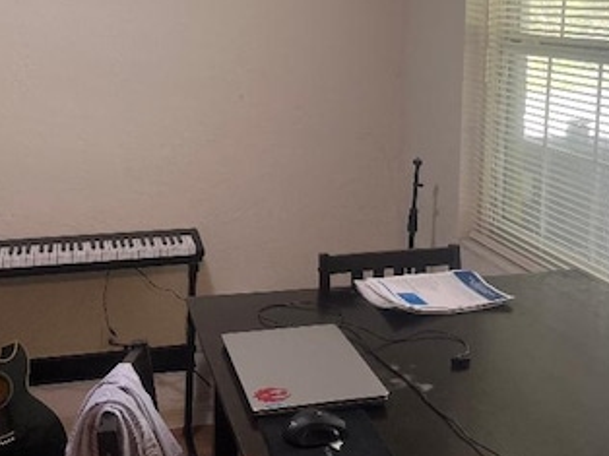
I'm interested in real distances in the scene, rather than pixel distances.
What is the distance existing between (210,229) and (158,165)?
12.2 inches

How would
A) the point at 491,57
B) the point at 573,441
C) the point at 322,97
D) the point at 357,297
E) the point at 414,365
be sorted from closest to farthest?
the point at 573,441
the point at 414,365
the point at 357,297
the point at 491,57
the point at 322,97

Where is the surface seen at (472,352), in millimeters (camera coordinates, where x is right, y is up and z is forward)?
(339, -249, 1800)

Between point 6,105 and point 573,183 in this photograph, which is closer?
point 573,183

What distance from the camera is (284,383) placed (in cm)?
160

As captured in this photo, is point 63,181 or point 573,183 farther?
point 63,181

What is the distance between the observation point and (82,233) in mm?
3149

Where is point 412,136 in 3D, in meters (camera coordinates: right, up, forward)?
(0.41, 0.34, 3.30)

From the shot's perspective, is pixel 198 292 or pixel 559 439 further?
pixel 198 292

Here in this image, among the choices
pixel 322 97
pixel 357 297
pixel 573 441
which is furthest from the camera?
pixel 322 97

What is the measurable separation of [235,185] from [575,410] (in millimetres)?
1916

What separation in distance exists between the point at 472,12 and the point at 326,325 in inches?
53.4

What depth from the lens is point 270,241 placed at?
335 centimetres

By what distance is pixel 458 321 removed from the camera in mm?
1969

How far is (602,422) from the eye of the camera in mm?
1509

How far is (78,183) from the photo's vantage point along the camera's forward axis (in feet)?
10.2

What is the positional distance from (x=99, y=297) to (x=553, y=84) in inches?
69.0

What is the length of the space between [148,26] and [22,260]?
2.94 feet

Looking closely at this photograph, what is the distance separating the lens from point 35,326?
3185 mm

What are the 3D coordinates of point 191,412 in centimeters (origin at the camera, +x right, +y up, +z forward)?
(-40, -65, 323)

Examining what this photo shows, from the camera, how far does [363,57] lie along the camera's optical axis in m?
3.28

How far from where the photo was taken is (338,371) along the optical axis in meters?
1.65

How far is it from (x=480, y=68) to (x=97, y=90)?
51.5 inches
